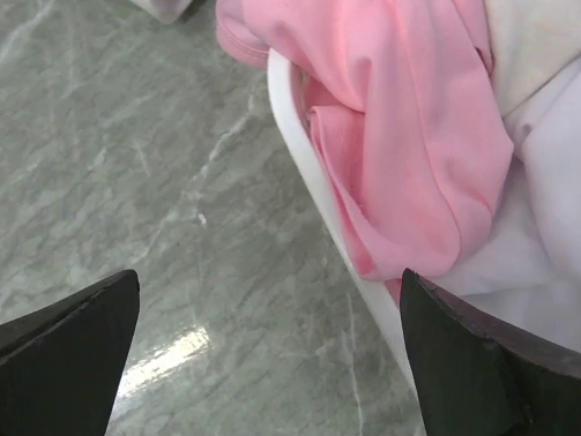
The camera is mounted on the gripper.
Q1. Looking from the camera, how much further away is pixel 37,261 than pixel 483,299? Round it.
A1. Approximately 8 centimeters

Q2. Looking from the camera, how much further away is pixel 317,215 than pixel 459,254? Round it.
A2. Approximately 9 centimeters

Q3. Looking from the camera, how much further away is pixel 356,329 than pixel 315,120? Round it.
A3. Approximately 6 centimeters

